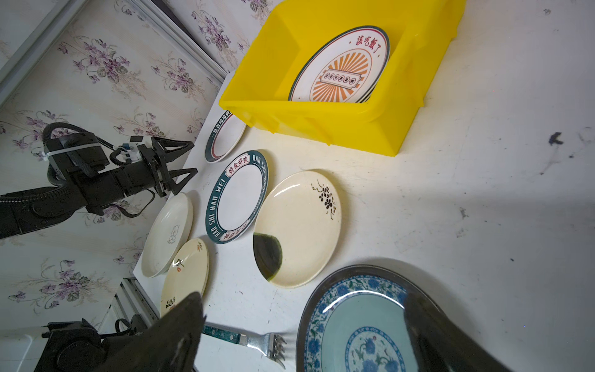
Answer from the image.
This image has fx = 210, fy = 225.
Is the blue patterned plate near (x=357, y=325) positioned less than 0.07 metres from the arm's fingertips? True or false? False
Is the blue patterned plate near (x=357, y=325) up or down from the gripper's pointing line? Down
